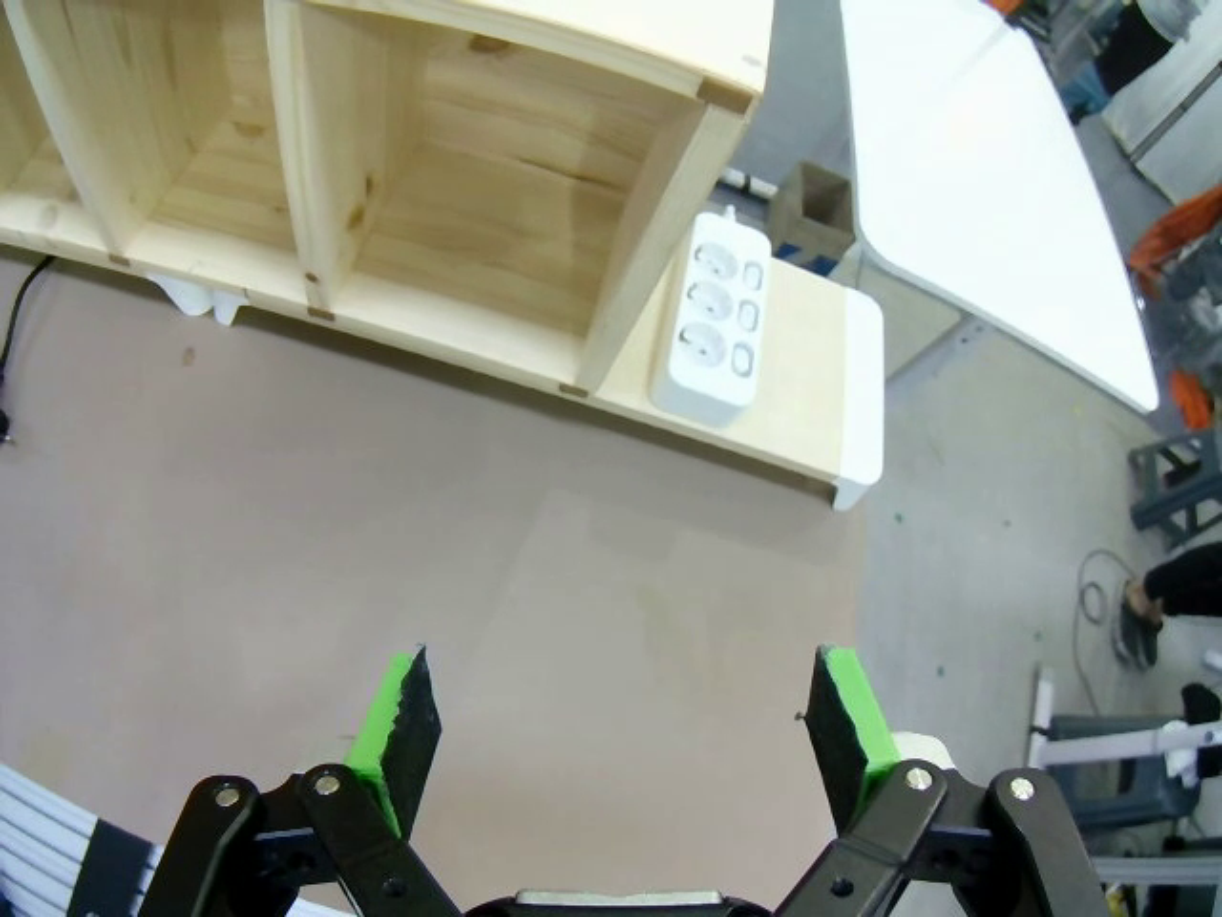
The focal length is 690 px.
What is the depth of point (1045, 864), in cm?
6.9
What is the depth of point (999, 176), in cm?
92.2
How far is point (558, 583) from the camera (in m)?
0.501
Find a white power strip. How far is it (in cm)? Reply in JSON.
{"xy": [707, 373], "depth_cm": 48.7}
